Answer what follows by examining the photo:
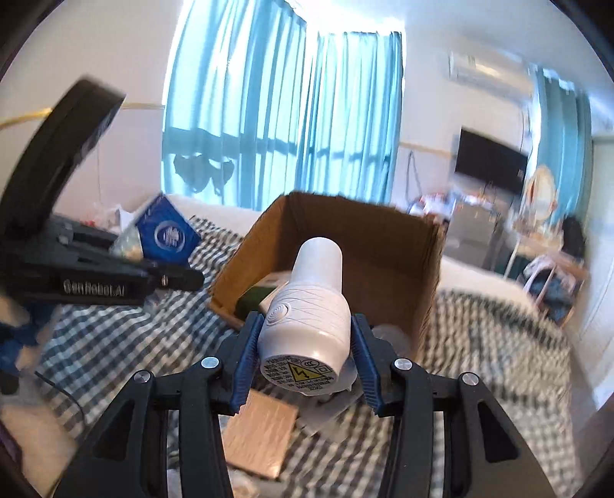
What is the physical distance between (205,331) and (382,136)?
86.74 inches

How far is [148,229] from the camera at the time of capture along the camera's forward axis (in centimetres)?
13.2

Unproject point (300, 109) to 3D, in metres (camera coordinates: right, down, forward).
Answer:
(-0.066, -1.414, 1.957)

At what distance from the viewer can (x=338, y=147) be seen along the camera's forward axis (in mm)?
2145

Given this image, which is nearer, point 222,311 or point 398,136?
point 222,311

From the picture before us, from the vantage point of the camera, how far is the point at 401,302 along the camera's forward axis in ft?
1.27

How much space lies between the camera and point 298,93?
1829 mm

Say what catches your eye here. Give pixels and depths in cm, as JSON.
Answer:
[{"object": "flat tan sheet", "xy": [260, 436], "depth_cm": 20.4}]

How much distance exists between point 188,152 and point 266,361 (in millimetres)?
1291

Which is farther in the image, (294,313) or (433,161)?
(433,161)

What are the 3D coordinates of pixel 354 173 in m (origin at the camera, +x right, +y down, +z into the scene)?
(0.464, -0.813, 2.180)

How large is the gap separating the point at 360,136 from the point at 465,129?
1.01m

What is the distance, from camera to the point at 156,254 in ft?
0.46

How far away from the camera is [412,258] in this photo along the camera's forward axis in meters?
0.38

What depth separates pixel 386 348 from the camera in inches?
3.31

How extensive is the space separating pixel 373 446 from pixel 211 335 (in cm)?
30.1

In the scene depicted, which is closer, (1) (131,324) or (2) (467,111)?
(1) (131,324)

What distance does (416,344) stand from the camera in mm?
217
